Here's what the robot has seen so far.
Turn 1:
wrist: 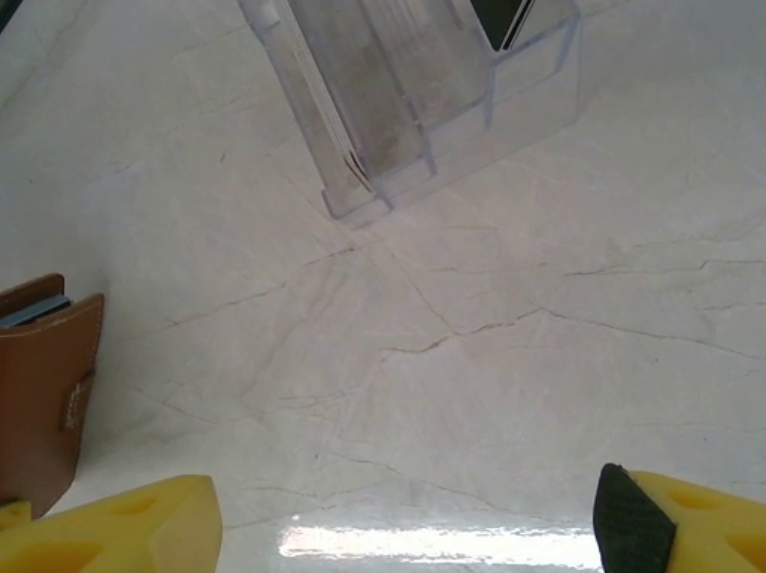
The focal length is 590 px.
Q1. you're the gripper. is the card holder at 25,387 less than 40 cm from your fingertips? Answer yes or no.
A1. Yes.

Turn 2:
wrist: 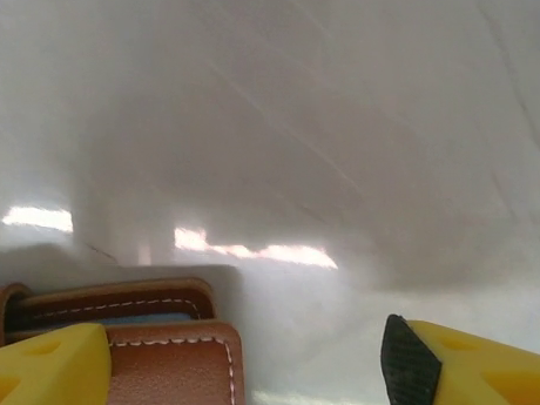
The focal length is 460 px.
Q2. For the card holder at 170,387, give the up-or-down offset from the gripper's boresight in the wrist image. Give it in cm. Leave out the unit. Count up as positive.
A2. -1.0

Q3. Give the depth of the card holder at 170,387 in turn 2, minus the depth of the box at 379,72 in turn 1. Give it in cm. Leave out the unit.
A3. -14.9

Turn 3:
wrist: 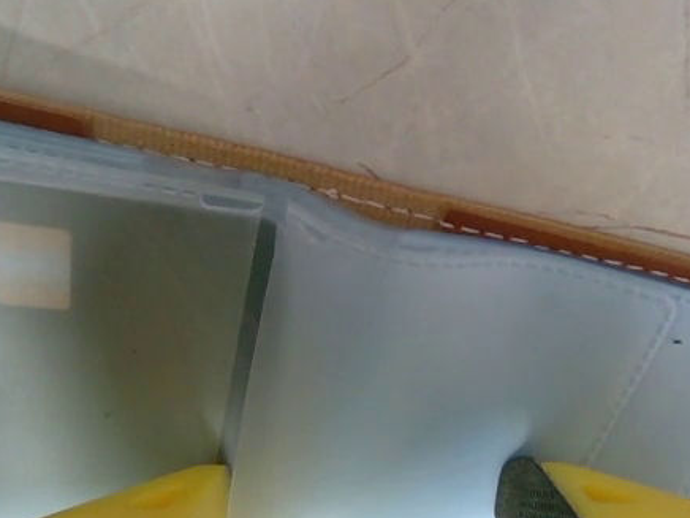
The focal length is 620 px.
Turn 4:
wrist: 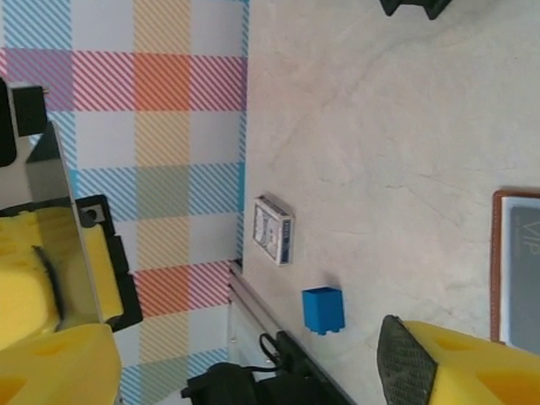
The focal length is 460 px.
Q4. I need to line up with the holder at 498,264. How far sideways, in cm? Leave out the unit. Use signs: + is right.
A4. 16.2

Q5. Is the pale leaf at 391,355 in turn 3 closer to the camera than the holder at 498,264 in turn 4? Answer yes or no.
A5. Yes.

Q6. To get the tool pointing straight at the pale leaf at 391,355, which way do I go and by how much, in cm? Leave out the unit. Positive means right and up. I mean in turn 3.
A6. 0.1, 2.8

